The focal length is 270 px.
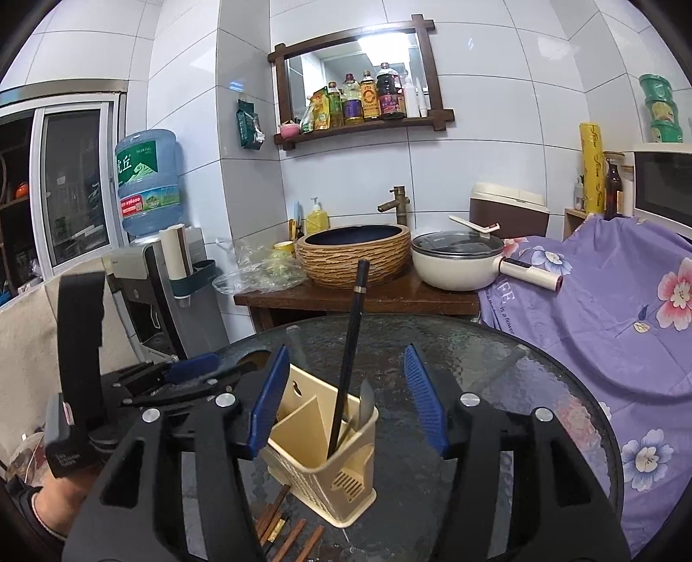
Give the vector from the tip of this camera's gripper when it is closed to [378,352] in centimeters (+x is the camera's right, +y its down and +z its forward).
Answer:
(6.2, 10.7, 37.3)

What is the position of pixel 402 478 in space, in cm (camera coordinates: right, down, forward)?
(6.6, 23.4, 24.2)

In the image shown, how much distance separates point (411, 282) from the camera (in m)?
0.812

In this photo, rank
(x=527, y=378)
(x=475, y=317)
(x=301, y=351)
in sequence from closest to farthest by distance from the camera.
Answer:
(x=527, y=378), (x=301, y=351), (x=475, y=317)

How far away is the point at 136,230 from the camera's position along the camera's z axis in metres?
0.738

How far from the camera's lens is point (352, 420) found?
184 mm

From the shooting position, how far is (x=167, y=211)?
0.779 meters

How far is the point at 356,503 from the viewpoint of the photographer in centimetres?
19.1

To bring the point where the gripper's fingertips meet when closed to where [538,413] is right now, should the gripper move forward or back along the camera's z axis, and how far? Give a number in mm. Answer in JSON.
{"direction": "back", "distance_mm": 65}

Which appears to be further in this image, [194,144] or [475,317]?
[194,144]

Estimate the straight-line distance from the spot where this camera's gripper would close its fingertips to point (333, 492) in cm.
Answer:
12.9

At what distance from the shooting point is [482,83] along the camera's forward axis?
2.502 feet

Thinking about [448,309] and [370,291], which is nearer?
[448,309]

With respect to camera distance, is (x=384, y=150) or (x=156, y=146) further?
(x=384, y=150)

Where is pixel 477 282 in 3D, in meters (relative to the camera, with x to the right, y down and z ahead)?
(0.349, 0.008, 0.649)

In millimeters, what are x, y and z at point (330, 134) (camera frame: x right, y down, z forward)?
(-65, -604, 997)

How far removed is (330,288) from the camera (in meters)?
0.844

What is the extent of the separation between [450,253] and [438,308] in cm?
14.7

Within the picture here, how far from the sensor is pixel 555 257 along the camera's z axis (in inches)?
21.64

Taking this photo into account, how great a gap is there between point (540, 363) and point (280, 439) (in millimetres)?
446

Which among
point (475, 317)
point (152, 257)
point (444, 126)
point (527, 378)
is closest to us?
point (527, 378)

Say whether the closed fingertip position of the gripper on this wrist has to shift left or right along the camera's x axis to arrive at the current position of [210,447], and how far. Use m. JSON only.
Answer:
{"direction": "left", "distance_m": 0.039}

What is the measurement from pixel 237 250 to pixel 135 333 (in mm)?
628

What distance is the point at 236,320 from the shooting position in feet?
3.336

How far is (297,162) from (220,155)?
0.418 meters

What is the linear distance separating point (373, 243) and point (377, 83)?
2.185ft

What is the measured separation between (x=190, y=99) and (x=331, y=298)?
37.57 inches
